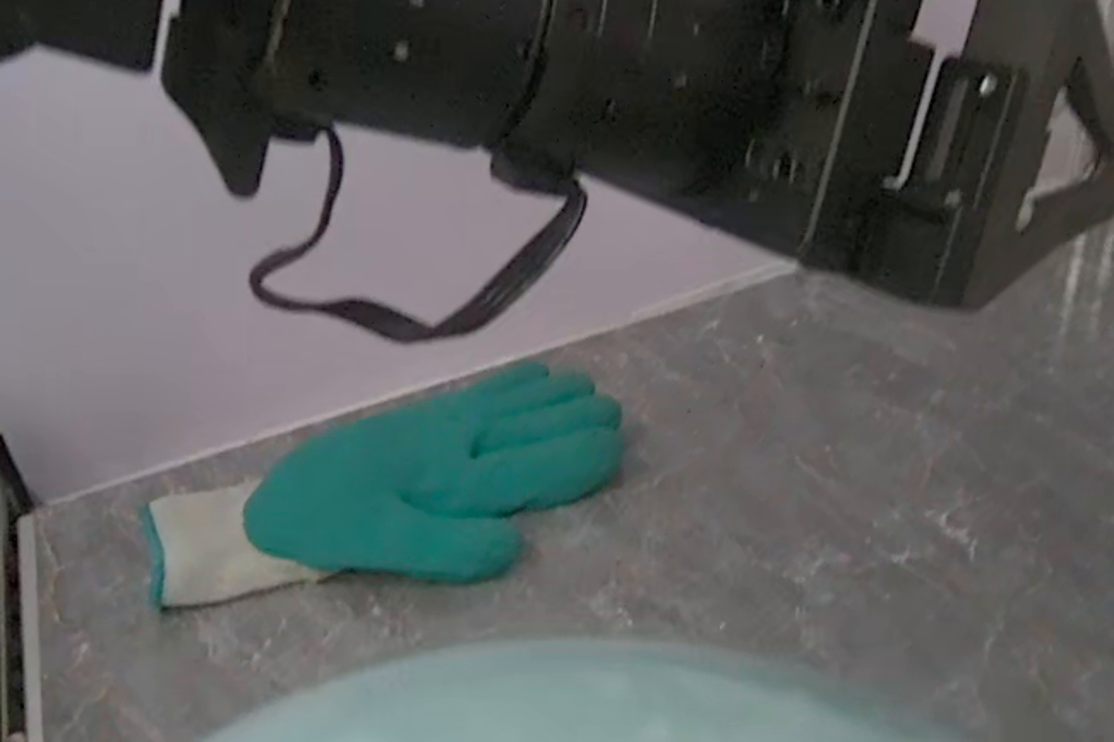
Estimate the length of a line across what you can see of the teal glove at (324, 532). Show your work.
Real size ≈ 21.9 cm
Edges: (154, 591), (620, 431)
Size in the image = √((620 - 154)² + (591 - 431)²) = 493 px
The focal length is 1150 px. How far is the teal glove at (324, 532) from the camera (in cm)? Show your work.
Distance from the camera = focal length × real size / size in the image = 1150 × 21.9 / 493 = 51.1 cm
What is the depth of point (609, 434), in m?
0.54
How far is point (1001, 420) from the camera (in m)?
0.57
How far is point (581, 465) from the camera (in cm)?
53.5
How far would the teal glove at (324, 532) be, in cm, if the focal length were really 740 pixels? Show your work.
Distance from the camera = focal length × real size / size in the image = 740 × 21.9 / 493 = 32.9 cm
